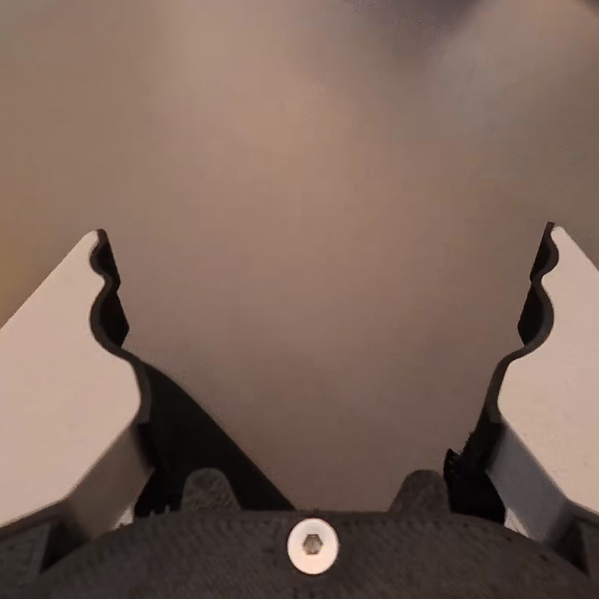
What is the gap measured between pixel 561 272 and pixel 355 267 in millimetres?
117

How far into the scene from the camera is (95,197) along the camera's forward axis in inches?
9.00

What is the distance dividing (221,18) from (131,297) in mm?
192

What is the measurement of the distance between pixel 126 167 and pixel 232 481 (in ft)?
0.552

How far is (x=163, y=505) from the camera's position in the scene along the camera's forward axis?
17.3 cm

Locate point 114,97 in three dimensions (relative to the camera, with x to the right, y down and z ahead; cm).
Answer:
(-11.0, -12.2, 24.8)

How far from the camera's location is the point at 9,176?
0.773ft

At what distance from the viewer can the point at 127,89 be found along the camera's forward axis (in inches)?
9.82

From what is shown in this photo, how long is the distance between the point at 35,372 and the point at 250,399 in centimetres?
11.8

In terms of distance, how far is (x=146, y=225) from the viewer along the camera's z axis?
22.2 centimetres

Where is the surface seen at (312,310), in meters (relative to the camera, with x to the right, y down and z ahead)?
(0.007, 0.004, 0.204)

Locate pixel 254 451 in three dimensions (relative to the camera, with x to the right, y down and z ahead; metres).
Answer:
(-0.018, 0.062, 0.188)

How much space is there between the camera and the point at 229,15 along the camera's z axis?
264mm

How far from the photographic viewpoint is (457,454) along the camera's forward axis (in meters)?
0.182

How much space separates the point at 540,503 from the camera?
63 mm

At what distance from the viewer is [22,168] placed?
9.31 inches
